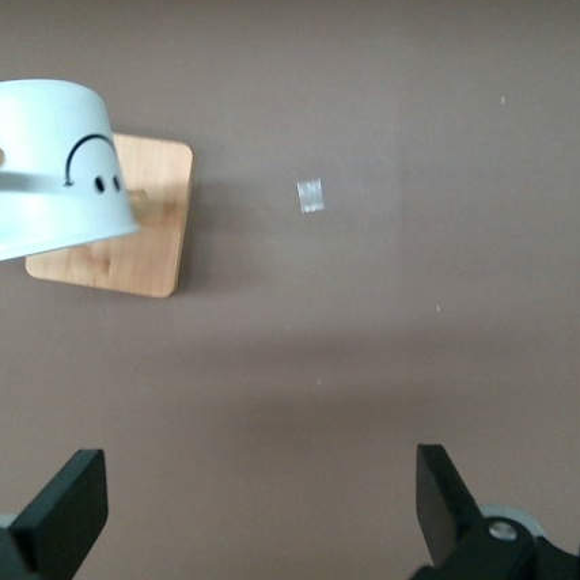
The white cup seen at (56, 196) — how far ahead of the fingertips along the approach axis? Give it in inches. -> Around 3.9 inches to go.
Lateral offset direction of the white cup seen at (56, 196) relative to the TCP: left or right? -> left
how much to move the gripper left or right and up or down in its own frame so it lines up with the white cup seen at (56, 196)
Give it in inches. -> It's 4.2 inches left and 3.3 inches up in the gripper's frame.
